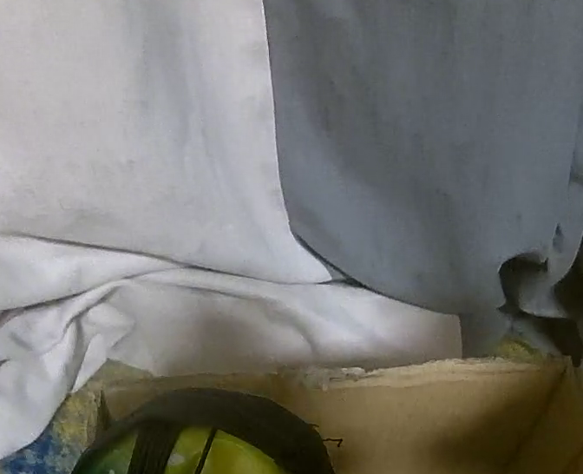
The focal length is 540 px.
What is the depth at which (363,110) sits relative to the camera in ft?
1.054

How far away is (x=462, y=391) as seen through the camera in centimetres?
23.4

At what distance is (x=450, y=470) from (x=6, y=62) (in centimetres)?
31.7

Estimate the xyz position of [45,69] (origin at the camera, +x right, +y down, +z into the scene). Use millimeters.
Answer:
(-113, -86, 230)

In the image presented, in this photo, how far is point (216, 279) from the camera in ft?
1.263

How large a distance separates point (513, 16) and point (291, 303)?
0.257 m

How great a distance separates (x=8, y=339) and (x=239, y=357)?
17.1 cm

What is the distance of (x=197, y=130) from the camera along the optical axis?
300mm

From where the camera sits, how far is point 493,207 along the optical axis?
31.7 centimetres

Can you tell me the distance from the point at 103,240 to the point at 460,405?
0.753ft

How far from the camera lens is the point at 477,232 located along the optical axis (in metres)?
0.333

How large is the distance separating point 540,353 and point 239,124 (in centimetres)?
35.5

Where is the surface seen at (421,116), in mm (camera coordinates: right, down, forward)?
(76, -72, 302)

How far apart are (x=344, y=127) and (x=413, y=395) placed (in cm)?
17.7

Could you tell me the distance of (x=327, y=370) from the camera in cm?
21.9

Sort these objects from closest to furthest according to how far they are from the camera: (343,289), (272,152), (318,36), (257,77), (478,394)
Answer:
(478,394) < (318,36) < (257,77) < (272,152) < (343,289)

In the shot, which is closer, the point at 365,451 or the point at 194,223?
the point at 365,451

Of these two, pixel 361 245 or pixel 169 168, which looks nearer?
pixel 169 168

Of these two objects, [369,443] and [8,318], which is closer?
[369,443]

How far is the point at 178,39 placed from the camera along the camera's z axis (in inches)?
10.97

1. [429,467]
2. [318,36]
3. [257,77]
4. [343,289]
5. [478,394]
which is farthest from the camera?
[343,289]

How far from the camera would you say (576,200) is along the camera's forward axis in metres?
0.342

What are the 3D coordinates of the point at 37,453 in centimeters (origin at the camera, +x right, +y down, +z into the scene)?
(-17.7, 14.8, 32.0)
